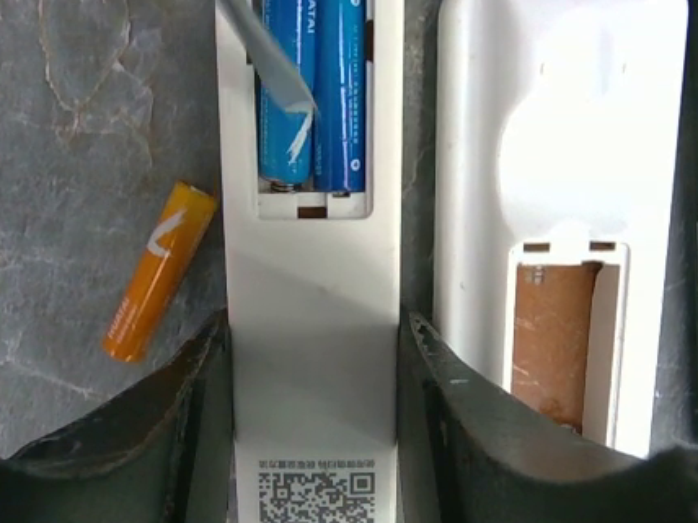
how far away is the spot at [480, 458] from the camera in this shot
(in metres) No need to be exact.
That's 0.07 m.

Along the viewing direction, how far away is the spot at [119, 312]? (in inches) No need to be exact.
6 in.

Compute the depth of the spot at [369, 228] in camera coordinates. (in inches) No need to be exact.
That's 5 in.

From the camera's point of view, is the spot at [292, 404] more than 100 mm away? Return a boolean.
True

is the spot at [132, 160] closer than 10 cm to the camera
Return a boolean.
False

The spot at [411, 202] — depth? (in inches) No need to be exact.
Looks like 6 in.

